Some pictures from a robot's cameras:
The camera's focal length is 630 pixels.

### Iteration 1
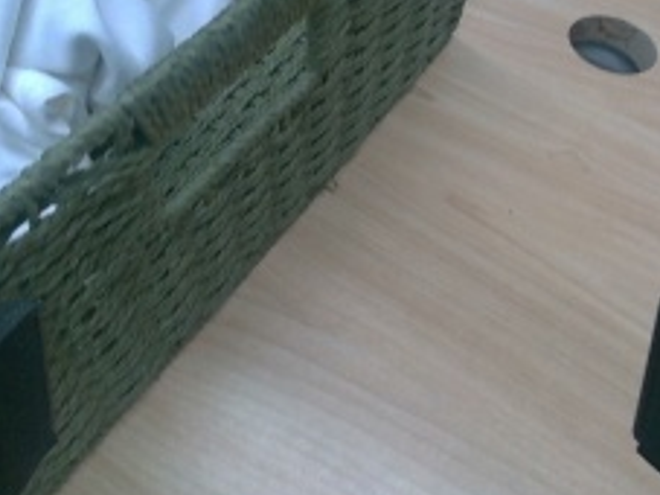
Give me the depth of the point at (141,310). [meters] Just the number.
0.198

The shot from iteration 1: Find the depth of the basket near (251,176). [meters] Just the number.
0.221

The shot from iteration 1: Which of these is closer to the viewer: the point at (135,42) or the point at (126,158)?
point at (126,158)


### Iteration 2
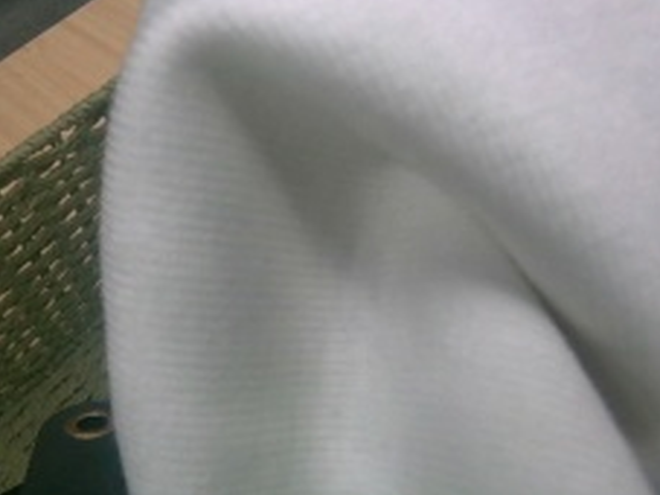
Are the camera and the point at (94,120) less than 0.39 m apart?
Yes.

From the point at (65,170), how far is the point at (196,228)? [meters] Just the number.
0.213

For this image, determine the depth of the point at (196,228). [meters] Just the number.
0.058

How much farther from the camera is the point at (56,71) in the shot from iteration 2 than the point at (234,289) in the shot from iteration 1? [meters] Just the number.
0.171


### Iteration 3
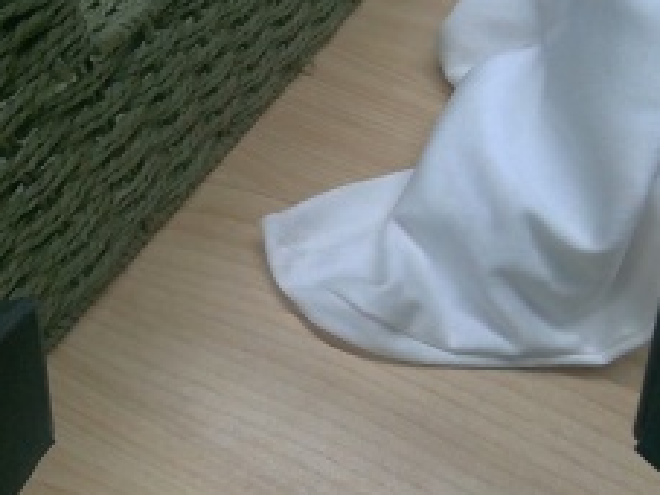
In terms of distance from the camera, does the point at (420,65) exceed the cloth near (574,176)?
Yes.

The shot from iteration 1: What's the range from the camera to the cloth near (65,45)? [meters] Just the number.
0.223

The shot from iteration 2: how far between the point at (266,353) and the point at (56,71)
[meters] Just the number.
0.428

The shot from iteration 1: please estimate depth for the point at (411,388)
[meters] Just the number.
0.244

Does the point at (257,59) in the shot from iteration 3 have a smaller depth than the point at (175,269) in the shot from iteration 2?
No.

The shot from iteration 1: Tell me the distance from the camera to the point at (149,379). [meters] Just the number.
0.226

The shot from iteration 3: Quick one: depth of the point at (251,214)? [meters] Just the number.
0.224

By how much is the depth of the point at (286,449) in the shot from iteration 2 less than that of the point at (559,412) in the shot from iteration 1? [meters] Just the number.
0.180

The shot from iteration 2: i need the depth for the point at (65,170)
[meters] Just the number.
0.247

